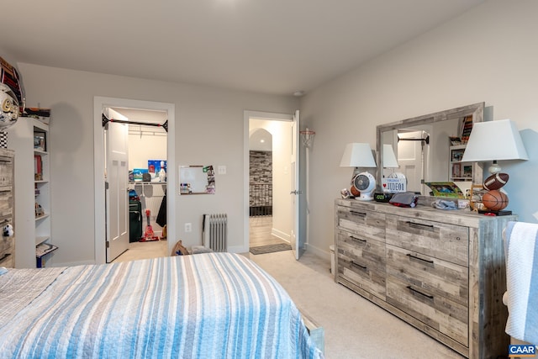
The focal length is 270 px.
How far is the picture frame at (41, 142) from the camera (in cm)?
307.2
